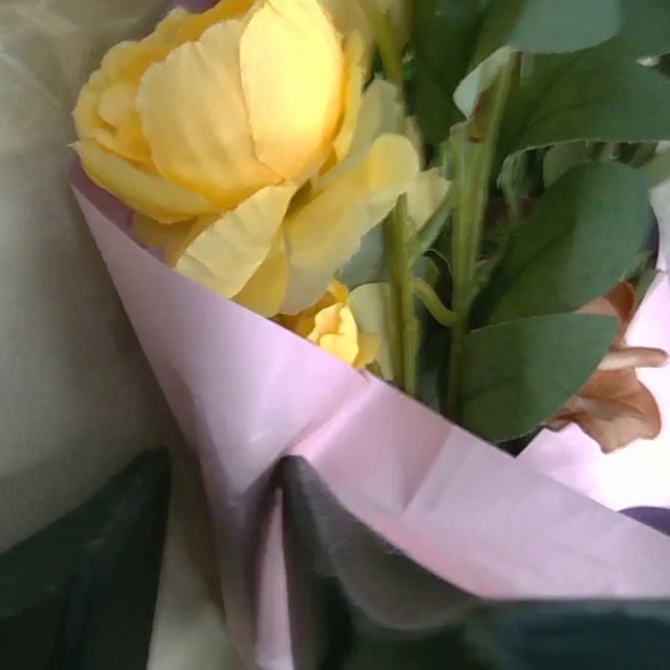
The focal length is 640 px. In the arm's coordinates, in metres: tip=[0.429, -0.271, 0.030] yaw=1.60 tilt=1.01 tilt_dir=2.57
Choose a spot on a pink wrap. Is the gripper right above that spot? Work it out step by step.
Pink wrap: pixel (507, 522)
Spot straight below the gripper: (183, 452)
Offset right in the image ≈ 0.040 m
Offset up in the image ≈ -0.010 m
Image right, in the arm's axes = (cos(yaw), sin(yaw)) = (cos(1.60), sin(1.60)) = (-0.029, 1.000)
Image up, in the arm's axes = (-sin(yaw), cos(yaw)) = (-1.000, -0.029)
Move = offset right × image right + offset up × image up = 0.040 × (-0.029, 1.000) + (-0.010) × (-1.000, -0.029) = (0.009, 0.040) m
Goal = tip + move = (0.429, -0.271) + (0.009, 0.040) = (0.438, -0.231) m
Length of the move = √(0.009² + 0.040²) = 0.041 m
Lined up (within 0.02 m)? 0.041 ≥ 0.02, so no
